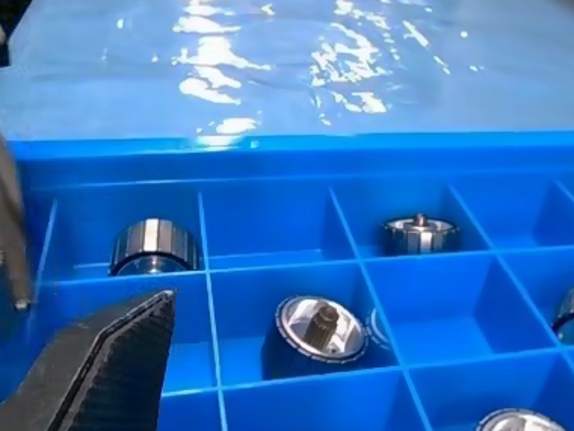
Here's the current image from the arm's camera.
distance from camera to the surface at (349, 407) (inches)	7
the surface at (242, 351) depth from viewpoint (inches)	8
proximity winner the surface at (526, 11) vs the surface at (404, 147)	surface at (404, 147)
